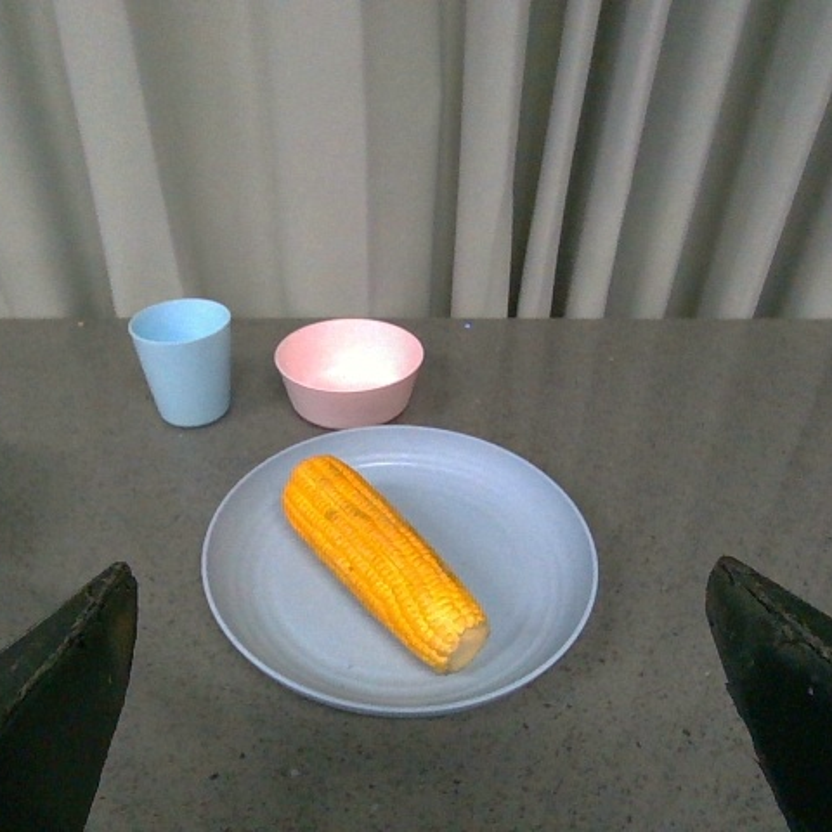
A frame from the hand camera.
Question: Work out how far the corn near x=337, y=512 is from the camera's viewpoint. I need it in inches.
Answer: Close to 15.4 in.

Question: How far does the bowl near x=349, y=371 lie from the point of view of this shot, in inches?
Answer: The camera is 23.7 in from the bowl near x=349, y=371.

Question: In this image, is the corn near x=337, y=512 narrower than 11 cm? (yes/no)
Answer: yes

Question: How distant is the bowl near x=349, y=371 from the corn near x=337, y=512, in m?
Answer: Roughly 0.230 m in a straight line.

